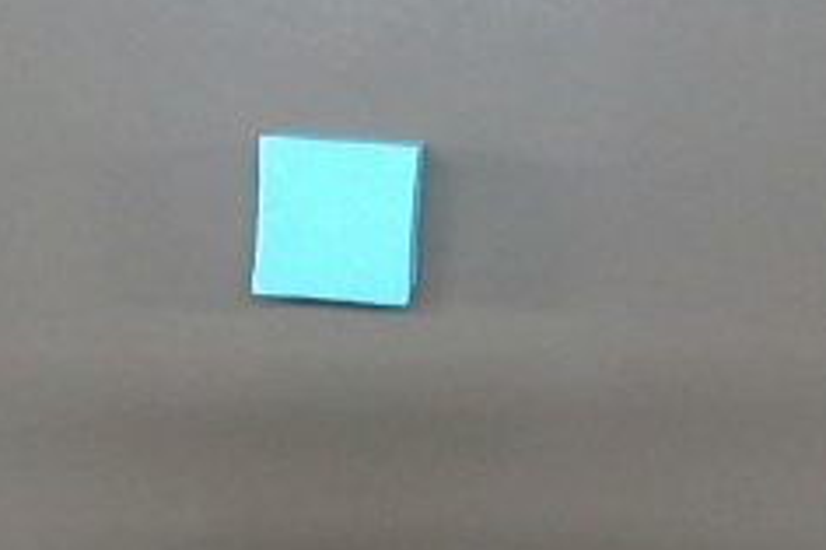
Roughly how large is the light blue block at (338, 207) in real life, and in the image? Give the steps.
Physical span ≈ 6.2 cm
Edges: (334, 302), (342, 137)
Apparent span = sqrt((342 - 334)^2 + (302 - 137)^2) = 165 px
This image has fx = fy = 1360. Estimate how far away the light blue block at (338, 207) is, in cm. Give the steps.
Depth = focal length * physical span / apparent span = 1360 * 6.2 / 165 = 51.1 cm
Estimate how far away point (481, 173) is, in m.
0.554
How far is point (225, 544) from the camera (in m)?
0.579
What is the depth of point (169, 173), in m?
0.560
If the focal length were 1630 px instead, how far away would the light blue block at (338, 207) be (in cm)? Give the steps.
Depth = focal length * physical span / apparent span = 1630 * 6.2 / 165 = 61.2 cm
